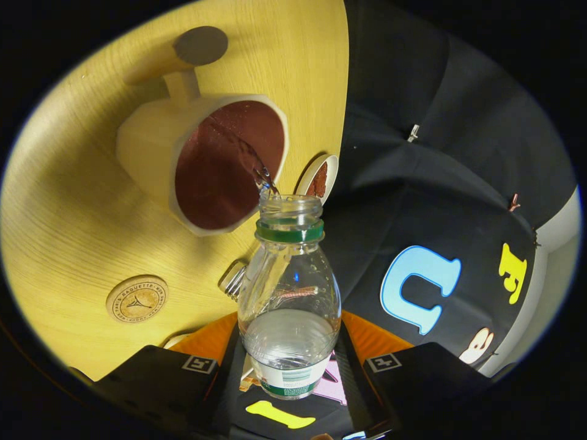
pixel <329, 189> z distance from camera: 60.5cm
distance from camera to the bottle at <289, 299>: 8.7cm
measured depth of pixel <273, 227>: 8.8cm
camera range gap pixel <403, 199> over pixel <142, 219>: 55.3cm
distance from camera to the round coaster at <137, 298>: 17.2cm
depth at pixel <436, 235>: 60.8cm
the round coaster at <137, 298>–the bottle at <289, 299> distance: 22.0cm
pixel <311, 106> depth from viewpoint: 31.3cm
